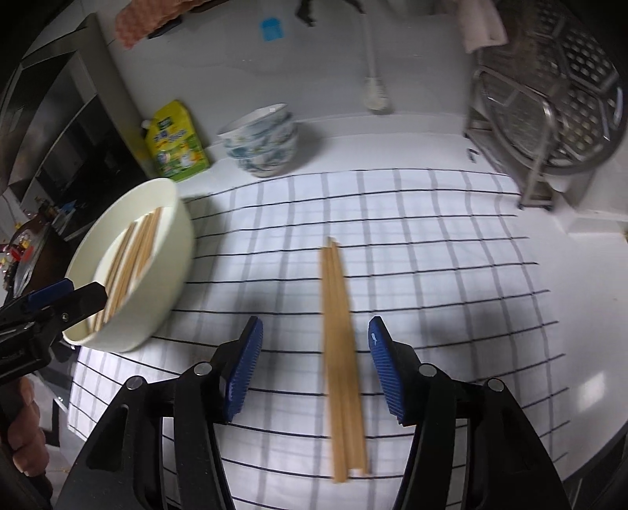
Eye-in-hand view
Guess how far pixel (397, 320) is from the lens. Use centimeters. Reply in plain English. The camera sees pixel (397, 320) at a depth of 21.3 centimeters.
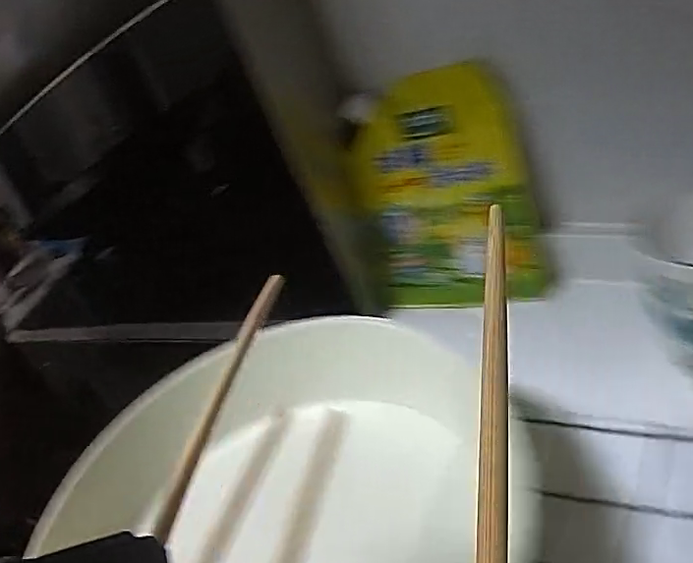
Guess how far pixel (624, 126) is from the lens. Use centimeters. Reply in plain English. The camera sees pixel (624, 126) at a depth of 35.1 centimeters.
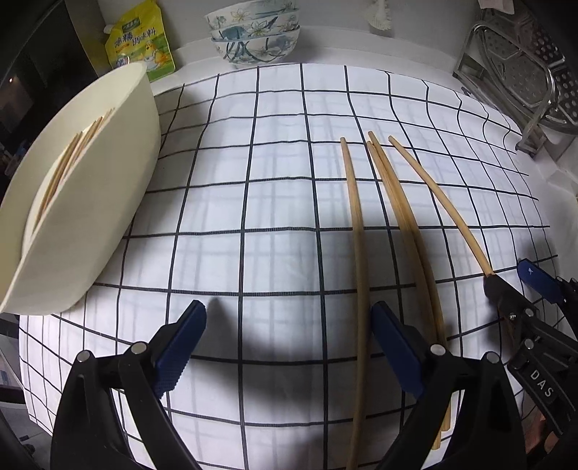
Guess how far pixel (159, 370) is from the lens. Use centimeters. Reply in plain English. The camera sees pixel (159, 370) at a depth of 6.0 centimeters.
